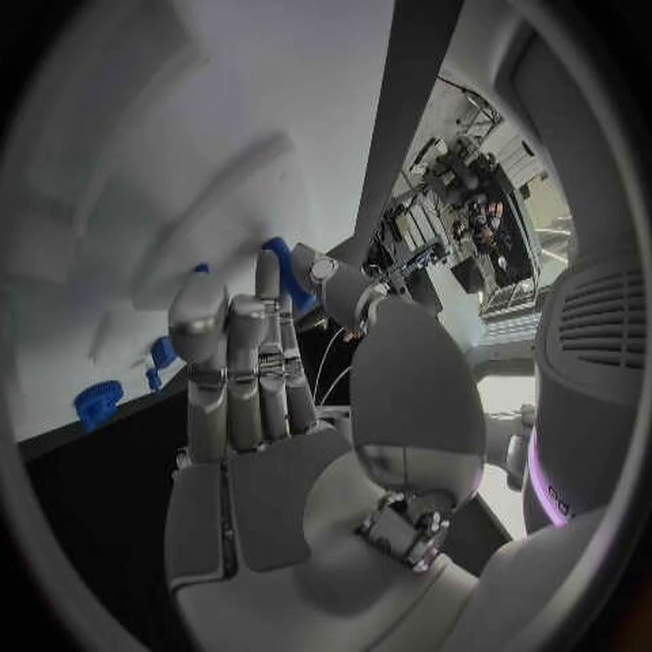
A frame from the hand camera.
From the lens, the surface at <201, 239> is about 3.3 in away.
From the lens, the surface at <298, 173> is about 3.5 in away.
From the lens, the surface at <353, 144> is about 3.5 in away.
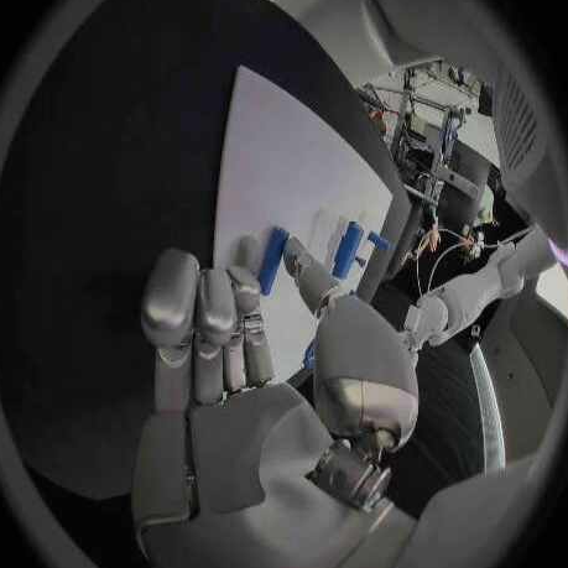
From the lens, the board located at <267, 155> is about 4.3 in away.
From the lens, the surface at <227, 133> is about 3.3 in away.
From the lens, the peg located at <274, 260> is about 6.0 in away.
